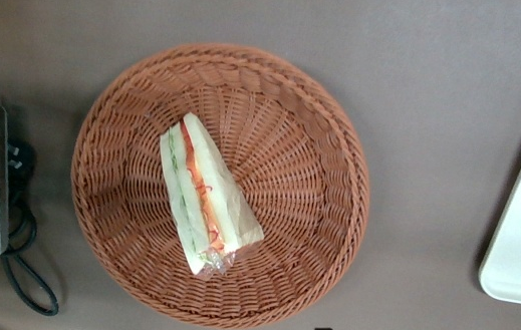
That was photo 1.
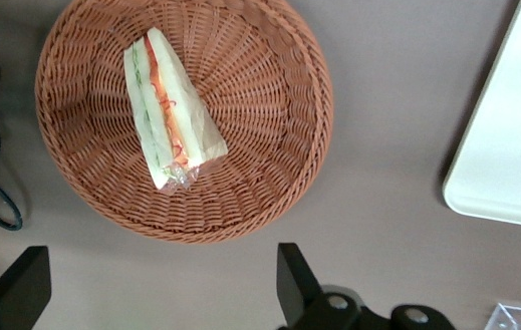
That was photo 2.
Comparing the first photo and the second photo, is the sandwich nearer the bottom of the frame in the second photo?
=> no
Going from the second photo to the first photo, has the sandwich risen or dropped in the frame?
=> dropped
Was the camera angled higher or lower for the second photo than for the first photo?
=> lower
